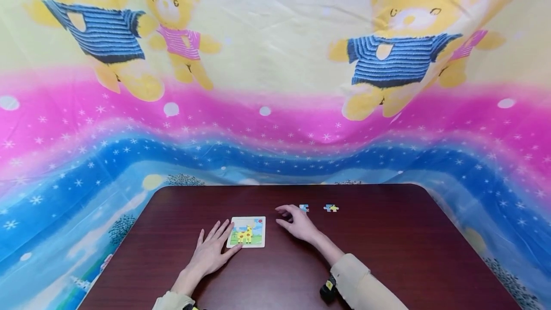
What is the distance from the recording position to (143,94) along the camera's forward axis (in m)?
0.471

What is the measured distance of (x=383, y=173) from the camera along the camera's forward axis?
730mm

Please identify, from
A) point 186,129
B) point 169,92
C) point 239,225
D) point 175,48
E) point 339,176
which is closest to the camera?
point 175,48

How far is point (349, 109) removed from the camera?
1.591 feet

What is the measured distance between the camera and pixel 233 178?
736 mm

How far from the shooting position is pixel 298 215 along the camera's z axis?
55.2 cm

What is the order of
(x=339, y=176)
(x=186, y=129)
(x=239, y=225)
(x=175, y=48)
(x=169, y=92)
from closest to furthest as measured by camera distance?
(x=175, y=48)
(x=169, y=92)
(x=186, y=129)
(x=239, y=225)
(x=339, y=176)

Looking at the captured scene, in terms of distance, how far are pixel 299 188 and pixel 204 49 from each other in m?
0.624

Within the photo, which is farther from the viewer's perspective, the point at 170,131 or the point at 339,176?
the point at 339,176

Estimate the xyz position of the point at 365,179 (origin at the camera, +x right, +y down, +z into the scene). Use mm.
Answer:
(349, 102, 755)

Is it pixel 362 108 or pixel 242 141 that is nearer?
pixel 362 108

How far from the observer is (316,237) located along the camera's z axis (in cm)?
50.5

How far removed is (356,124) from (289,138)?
0.172m

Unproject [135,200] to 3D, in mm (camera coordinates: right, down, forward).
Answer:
(-448, 165, 663)

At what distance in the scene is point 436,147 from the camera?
636 mm

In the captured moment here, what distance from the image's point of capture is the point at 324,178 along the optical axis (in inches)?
28.85

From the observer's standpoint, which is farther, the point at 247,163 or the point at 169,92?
the point at 247,163

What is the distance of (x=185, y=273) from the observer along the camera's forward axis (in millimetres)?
460

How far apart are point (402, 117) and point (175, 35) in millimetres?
616

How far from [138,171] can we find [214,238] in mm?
356

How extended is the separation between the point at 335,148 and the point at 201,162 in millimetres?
419

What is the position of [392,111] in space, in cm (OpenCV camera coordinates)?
(28.5, -11.6, 47.9)

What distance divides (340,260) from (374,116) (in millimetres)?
376
